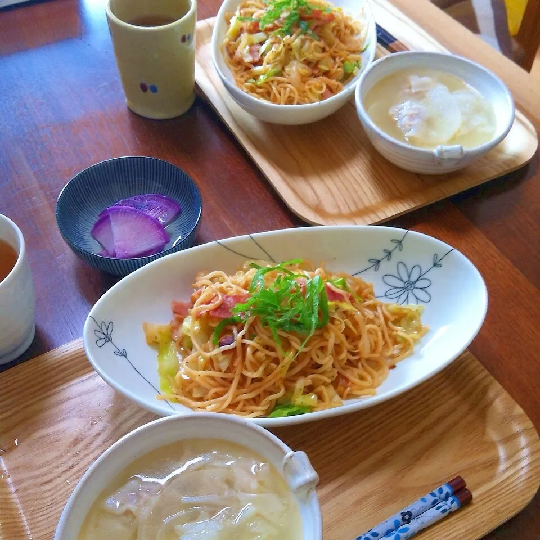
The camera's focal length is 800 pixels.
Physically, the yakisoba noodles at (279,340) is about seven inches in length.
The yakisoba noodles at (279,340) is at a depth of twenty inches.
The real-world width of the shredded green herb garnish at (283,302) is close to three inches.
Depth comparison of the blue ceramic bowl at (119,188) and the bowl of noodles at (286,324): the farther is the blue ceramic bowl.
